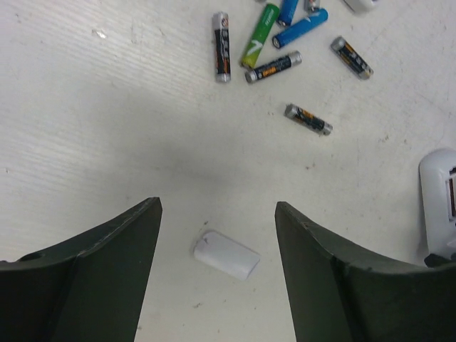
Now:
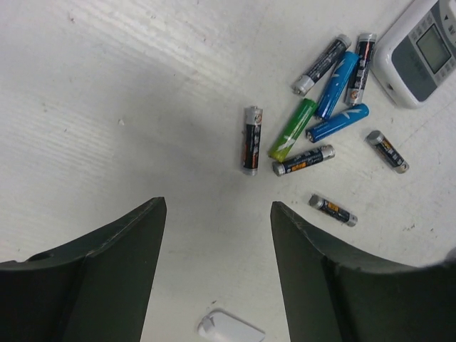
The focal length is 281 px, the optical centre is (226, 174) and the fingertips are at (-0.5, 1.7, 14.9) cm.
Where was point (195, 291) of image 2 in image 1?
[186, 211]
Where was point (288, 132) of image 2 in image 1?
[255, 37]
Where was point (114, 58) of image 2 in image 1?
out of view
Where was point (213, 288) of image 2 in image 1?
[204, 209]
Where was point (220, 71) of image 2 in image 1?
out of view
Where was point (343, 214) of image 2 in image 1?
[318, 122]
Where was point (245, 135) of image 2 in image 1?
[215, 43]
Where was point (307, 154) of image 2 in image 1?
[276, 59]
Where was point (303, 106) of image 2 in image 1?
[266, 10]
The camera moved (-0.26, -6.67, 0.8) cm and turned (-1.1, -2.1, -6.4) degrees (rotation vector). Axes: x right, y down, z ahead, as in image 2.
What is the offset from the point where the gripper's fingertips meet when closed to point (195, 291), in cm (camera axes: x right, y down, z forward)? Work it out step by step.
Match in image 1: (186, 211)
Lens distortion: small
Without the rotation = (186, 211) rotated by (1.1, 2.1, 6.4) degrees = (193, 201)
Shift in y = 201 − 291 = -90 px
Pixels from centre = 201 − 174 = 27 px
Depth = (focal length × move down − pixels from centre × move ahead) / shift = (281 × (-6.67) − 27 × 0.8) / (-90) = (-1874.27 − 21.6) / (-90) = -1895.87 / (-90) = 21.1 cm
Right of the camera = (x − centre x) × depth / focal length = (195 − 226) × 21.1 / 281 = -2.3 cm
Down from the camera = (y − centre y) × depth / focal length = (291 − 174) × 21.1 / 281 = 8.8 cm
From the fingertips = (right, down, depth) − fingertips = (-2.3, 8.8, 21.1) − (-0.5, 1.7, 14.9) = (-1.8, 7.1, 6.2) cm
Between the fingers? no
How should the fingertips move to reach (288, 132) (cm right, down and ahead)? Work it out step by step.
Match in image 1: (255, 37)
Lens distortion: small
Without the rotation = (255, 37) rotated by (1.1, 2.1, 6.4) degrees = (281, 34)
Shift in y = 34 − 132 = -98 px
Pixels from centre = 34 − 174 = -140 px
Depth = (focal length × move down − pixels from centre × move ahead) / shift = (281 × (-6.67) − (-140) × 0.8) / (-98) = (-1874.27 − (-112)) / (-98) = -1762.27 / (-98) = 18.0 cm
Right of the camera = (x − centre x) × depth / focal length = (288 − 226) × 18.0 / 281 = 4.0 cm
Down from the camera = (y − centre y) × depth / focal length = (132 − 174) × 18.0 / 281 = -2.7 cm
From the fingertips = (right, down, depth) − fingertips = (4.0, -2.7, 18.0) − (-0.5, 1.7, 14.9) = (4.5, -4.4, 3.1) cm
Between the fingers? no
